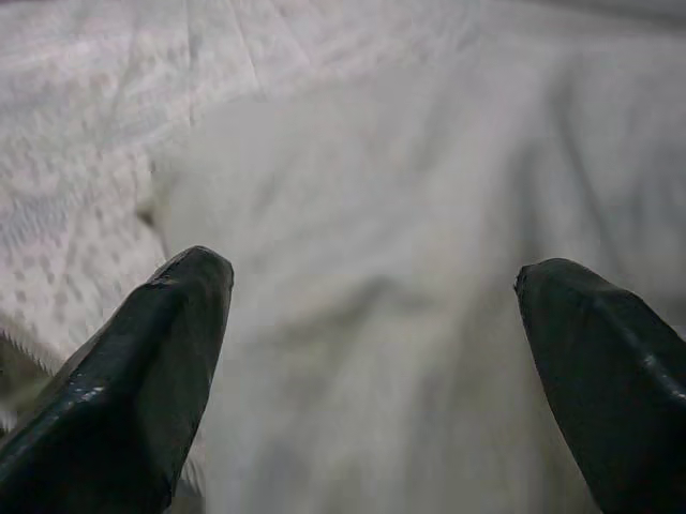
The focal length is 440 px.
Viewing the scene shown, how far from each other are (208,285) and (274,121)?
0.610 feet

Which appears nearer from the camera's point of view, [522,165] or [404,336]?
[404,336]

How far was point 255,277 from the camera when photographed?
16.8 cm

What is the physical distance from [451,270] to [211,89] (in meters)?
0.568

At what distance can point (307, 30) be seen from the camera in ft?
2.773

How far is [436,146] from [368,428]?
5.01 inches

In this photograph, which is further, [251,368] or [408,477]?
[251,368]

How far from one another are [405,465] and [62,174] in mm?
457

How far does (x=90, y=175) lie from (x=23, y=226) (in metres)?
0.086

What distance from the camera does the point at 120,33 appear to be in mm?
771

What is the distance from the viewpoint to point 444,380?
119 mm

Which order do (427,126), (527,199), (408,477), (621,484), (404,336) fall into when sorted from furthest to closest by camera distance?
(427,126) > (527,199) > (404,336) > (408,477) > (621,484)

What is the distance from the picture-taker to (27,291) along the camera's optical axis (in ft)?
1.052

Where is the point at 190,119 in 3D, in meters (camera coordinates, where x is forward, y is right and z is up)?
(0.539, -0.186, 0.165)

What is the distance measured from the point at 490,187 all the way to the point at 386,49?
71.2 centimetres

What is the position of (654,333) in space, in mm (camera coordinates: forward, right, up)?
(66, 47, -12)

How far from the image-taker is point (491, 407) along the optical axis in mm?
116

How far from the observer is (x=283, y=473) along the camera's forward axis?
0.405 feet

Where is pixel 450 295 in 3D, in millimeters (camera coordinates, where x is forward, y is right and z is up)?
(133, 33, -12)

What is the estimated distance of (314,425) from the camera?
0.413 ft

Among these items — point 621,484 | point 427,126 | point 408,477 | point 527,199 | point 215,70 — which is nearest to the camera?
point 621,484

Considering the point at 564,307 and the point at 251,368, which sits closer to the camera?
the point at 564,307

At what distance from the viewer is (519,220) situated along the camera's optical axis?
15.4 centimetres
